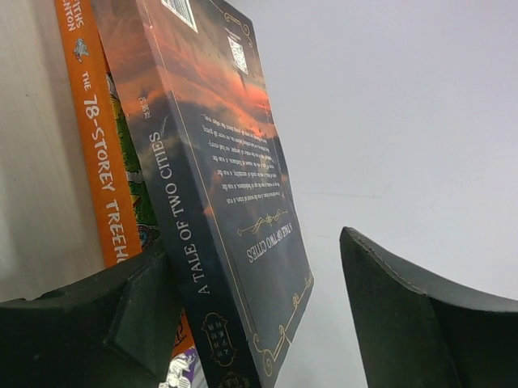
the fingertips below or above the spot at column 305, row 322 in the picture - Above.
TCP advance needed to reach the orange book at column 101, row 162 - 0.015m.
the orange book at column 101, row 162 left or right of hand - Left.
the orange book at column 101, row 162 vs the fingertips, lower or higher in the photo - Higher.
